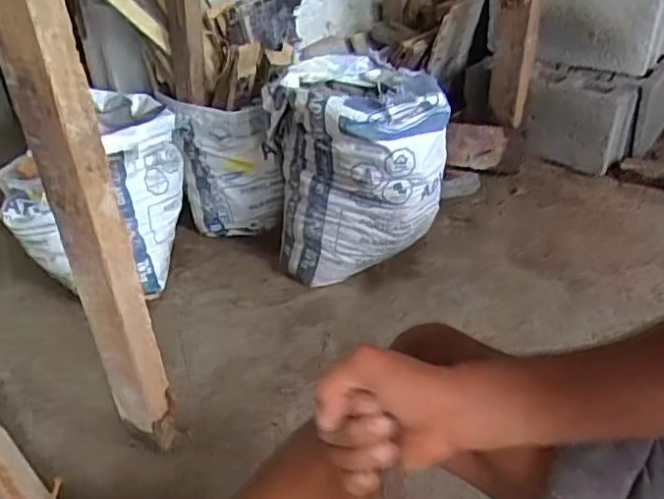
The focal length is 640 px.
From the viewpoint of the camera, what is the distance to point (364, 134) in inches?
41.81

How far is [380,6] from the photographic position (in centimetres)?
195.1

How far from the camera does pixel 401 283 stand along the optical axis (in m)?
1.247

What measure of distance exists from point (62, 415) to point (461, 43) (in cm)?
131.3

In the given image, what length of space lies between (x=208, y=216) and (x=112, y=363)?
0.580 m

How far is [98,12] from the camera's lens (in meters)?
1.336

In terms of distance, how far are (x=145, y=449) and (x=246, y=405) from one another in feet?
0.529

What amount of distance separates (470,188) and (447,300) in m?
0.449

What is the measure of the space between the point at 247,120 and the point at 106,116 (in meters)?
0.333

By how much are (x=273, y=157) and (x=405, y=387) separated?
37.07 inches

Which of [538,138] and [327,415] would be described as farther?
[538,138]

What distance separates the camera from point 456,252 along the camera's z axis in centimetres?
131.6

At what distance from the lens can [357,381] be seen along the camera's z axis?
0.407 metres

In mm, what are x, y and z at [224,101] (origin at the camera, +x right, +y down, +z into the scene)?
(-216, -296, 1276)

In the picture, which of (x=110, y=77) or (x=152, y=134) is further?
(x=110, y=77)

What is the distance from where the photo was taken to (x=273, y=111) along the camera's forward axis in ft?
3.752

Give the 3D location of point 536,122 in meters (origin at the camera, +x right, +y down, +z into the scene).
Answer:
(0.513, -0.319, 1.595)

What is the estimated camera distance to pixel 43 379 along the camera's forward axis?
1.065 meters

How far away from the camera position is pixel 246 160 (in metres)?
1.300

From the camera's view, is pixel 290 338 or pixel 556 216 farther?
pixel 556 216

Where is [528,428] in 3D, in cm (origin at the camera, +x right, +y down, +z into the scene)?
(12.6, 11.5, 40.7)

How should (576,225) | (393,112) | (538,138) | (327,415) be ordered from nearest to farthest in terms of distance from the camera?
1. (327,415)
2. (393,112)
3. (576,225)
4. (538,138)

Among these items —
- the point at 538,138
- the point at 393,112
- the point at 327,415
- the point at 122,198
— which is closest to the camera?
the point at 327,415
